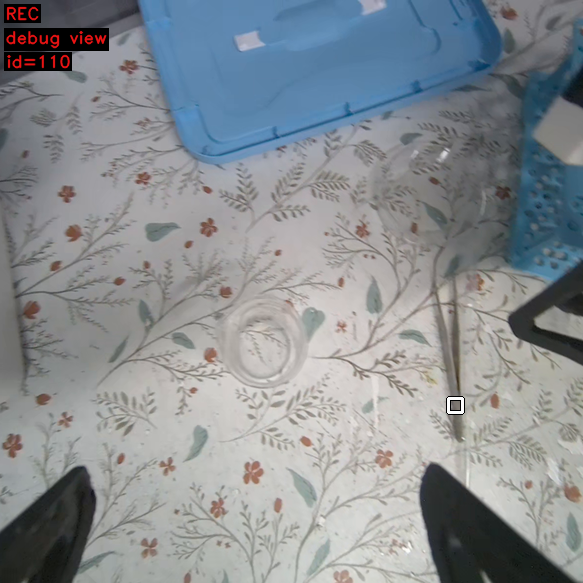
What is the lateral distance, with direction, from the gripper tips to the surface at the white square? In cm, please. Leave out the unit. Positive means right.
16.6

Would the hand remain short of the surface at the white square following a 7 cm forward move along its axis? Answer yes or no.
Yes

